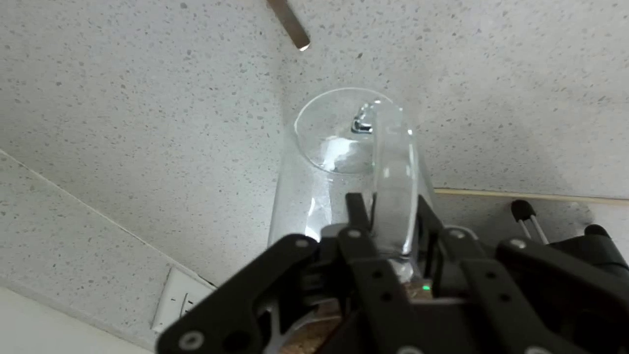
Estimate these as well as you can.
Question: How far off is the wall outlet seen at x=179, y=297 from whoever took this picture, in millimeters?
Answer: Depth: 445 millimeters.

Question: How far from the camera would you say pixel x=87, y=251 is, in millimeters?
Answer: 382 millimeters or so.

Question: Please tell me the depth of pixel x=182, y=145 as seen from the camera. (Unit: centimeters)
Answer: Approximately 35.1 centimeters.

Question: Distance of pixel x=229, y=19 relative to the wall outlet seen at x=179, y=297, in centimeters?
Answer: My estimate is 33.5 centimeters.

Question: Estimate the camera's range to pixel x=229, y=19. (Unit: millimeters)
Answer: Maybe 272 millimeters.

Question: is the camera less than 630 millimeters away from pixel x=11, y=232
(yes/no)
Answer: yes

